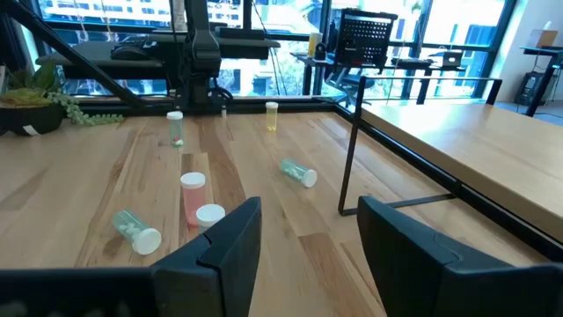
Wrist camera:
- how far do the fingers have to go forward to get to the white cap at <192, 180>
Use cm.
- Along where the gripper points, the separation between its tips and the white cap at <192, 180> is 18.9 centimeters.
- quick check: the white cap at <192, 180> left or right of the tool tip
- To center on the white cap at <192, 180>, the arm must translate left.
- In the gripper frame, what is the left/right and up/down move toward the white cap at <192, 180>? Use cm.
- The alignment correction needed for the white cap at <192, 180> in the end effector's frame is 11.6 centimeters left and 7.6 centimeters down.
